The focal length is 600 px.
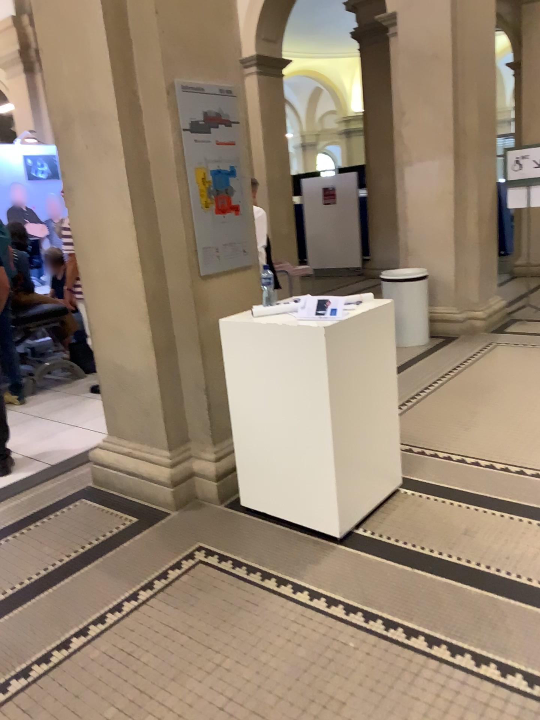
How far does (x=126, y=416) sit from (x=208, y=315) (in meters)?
0.76

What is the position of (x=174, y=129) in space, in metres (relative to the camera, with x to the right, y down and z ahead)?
(-0.46, -1.08, 2.84)

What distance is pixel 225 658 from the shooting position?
2.06 meters

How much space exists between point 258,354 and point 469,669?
1446mm

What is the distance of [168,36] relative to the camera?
278 cm

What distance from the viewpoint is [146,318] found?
3010mm

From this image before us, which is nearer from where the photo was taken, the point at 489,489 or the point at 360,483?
the point at 360,483

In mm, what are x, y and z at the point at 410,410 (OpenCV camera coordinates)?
(968, 366, 4156)

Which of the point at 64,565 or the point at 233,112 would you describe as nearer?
the point at 64,565

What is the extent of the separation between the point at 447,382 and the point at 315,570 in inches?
102

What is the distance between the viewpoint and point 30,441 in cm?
418

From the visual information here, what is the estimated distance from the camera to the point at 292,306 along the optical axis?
283cm

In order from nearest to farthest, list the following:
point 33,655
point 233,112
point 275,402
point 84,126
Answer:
1. point 33,655
2. point 275,402
3. point 84,126
4. point 233,112

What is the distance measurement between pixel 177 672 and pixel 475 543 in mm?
1337

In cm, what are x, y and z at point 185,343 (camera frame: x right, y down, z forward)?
(-44, -8, 306)

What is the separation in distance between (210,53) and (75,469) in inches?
99.0

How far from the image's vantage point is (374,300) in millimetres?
2773

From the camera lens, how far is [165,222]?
2959 millimetres

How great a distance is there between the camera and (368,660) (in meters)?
1.99

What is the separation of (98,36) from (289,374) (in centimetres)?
174

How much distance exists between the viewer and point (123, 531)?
9.77ft

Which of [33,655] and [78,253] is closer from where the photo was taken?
[33,655]

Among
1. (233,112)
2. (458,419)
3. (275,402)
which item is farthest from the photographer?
(458,419)
